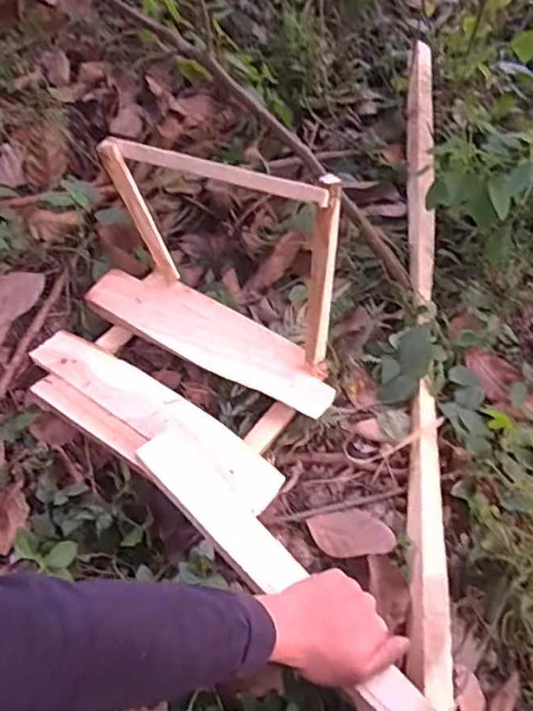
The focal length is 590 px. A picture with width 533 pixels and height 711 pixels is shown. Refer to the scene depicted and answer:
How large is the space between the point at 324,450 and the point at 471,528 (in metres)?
0.186

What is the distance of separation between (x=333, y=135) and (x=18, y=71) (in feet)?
1.794

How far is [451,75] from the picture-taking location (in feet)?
3.727

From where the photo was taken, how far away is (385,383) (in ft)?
2.494

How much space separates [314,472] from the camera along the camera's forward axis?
0.705 metres

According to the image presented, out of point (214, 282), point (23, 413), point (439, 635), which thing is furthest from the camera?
point (214, 282)

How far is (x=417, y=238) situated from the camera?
35.14 inches

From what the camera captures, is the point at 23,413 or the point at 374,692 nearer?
the point at 374,692

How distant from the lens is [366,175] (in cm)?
101.2

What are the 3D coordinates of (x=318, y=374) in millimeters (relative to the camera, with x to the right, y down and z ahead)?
(65, 24, 743)

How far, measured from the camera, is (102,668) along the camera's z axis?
337 millimetres

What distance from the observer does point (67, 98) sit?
1.051 metres

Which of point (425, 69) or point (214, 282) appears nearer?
point (214, 282)

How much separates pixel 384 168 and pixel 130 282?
1.568 feet

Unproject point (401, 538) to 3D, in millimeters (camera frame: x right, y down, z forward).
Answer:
(148, 200, 648)

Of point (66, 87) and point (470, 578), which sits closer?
point (470, 578)

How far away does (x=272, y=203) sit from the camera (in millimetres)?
870

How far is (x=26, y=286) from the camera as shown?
2.582 ft

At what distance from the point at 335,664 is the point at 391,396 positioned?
1.141 feet

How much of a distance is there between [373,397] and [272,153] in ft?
1.726

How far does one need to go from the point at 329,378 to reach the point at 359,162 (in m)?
0.501

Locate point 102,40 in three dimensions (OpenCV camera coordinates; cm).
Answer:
(-32.5, -62.2, 116.7)

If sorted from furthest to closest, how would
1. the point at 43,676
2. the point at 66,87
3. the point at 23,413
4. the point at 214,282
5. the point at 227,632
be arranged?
the point at 66,87, the point at 214,282, the point at 23,413, the point at 227,632, the point at 43,676
